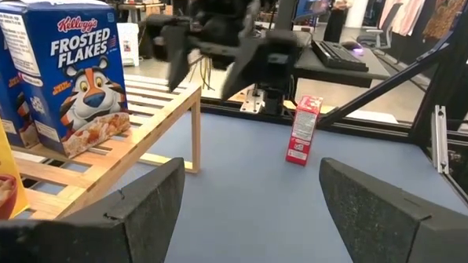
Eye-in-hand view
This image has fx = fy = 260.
<question>To reach the yellow box at 1,200 in this image, which way should the blue box at 1,74 go vertically?</question>
<answer>Down</answer>
<question>Would you say my fingertips are to the right of the yellow box at 1,200?</question>
<answer>Yes</answer>
<question>Looking at this shot, are the fingertips on the left side of the blue box at 1,74?</question>
<answer>No</answer>
